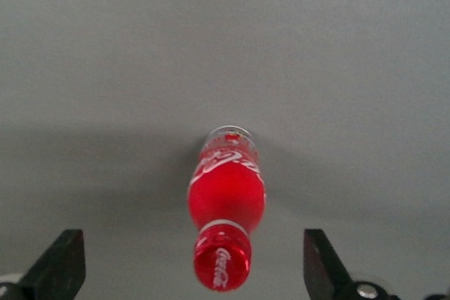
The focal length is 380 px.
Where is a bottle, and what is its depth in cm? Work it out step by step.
Position in the image: (226, 190)
Edges: (189, 212), (263, 205)
Apparent span = √((263 - 189)² + (212 - 205)²) = 74 px
Real span ≈ 4.1 cm
Depth = focal length · real span / apparent span = 380 · 4.1 / 74 = 21.1 cm
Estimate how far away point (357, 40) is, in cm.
32.4
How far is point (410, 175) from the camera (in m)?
0.340
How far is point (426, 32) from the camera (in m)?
0.319
